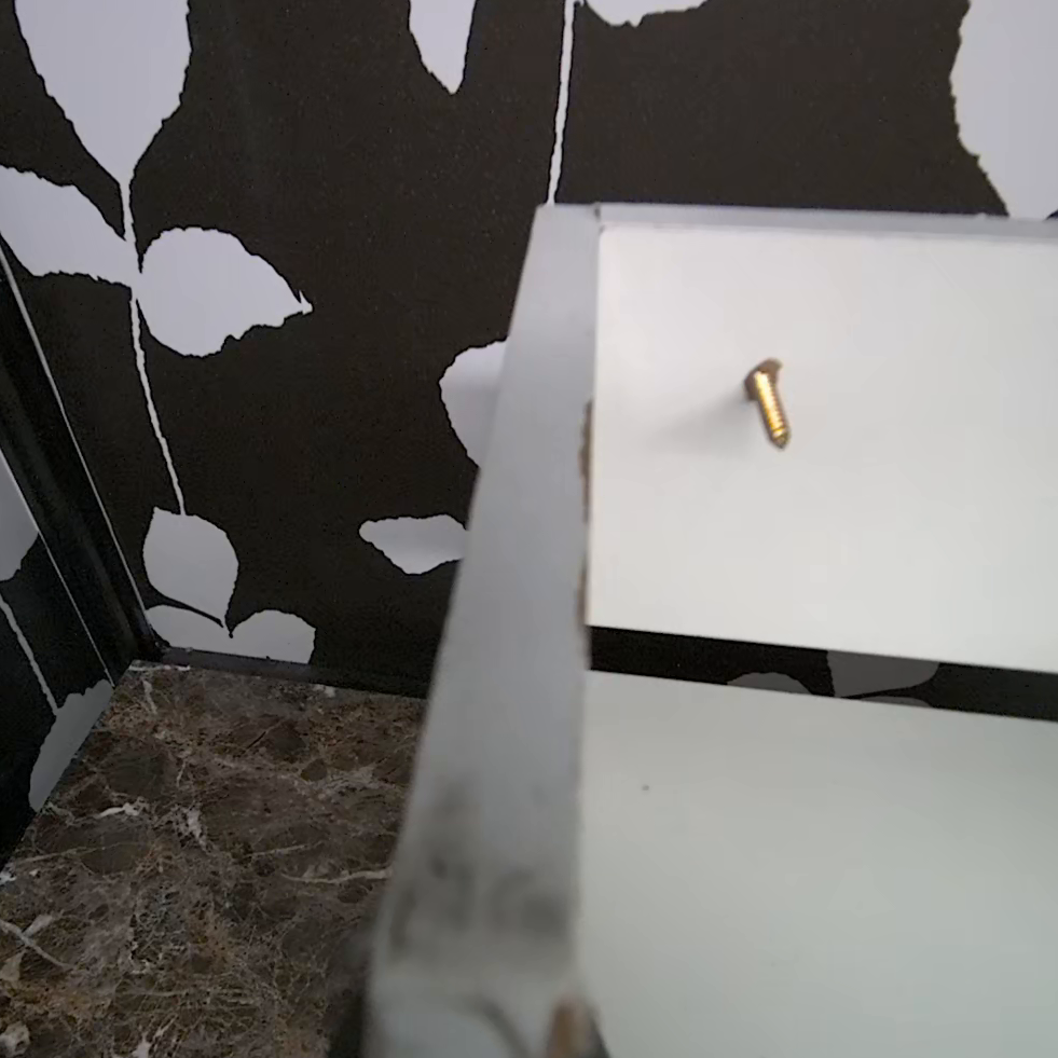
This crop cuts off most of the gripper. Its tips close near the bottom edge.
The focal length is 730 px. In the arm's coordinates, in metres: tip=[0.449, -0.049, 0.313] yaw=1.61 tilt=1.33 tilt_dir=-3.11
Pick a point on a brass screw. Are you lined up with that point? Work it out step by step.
Brass screw: at (758, 385)
Where the gripper would land if it went straight down: (464, 1016)
Gap right in the picture ≈ 0.050 m
Gap up in the picture ≈ 0.077 m
Picture right, in the arm's axes = (cos(yaw), sin(yaw)) = (cos(1.61), sin(1.61)) = (-0.039, 0.999)
Picture up, in the arm's axes = (-sin(yaw), cos(yaw)) = (-0.999, -0.039)
Move = gap right * picture right + gap up * picture up = 0.050 * (-0.039, 0.999) + 0.077 * (-0.999, -0.039) = (-0.079, 0.047) m
Goal = tip + move = (0.449, -0.049) + (-0.079, 0.047) = (0.370, -0.002) m
Distance to move = sqrt((-0.079)^2 + 0.047^2) = 0.092 m
Lined up (within 0.02 m)? 0.092 >= 0.02, so no
